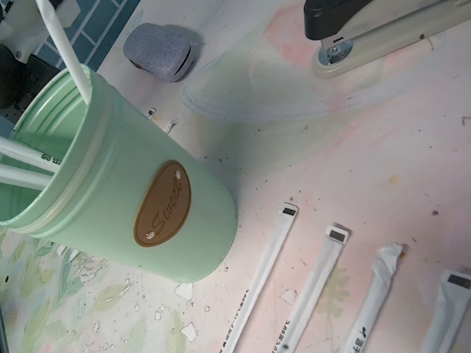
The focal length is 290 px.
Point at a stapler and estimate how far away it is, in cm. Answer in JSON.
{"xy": [396, 1], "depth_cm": 20.7}
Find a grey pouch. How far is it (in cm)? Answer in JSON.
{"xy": [157, 49], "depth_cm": 39.9}
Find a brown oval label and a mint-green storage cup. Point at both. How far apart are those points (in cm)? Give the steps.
Brown oval label: at (166, 204), depth ≈ 19.3 cm
Mint-green storage cup: at (111, 147), depth ≈ 15.8 cm
Gap in the image plane ≈ 3.8 cm
Depth gap = 19.3 - 15.8 = 3.5 cm
Distance = √(gap in the image plane² + depth gap²) = √(3.8² + 3.5²) = 5.2 cm
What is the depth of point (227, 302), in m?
0.24
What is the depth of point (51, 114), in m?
0.22
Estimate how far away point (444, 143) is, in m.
0.19
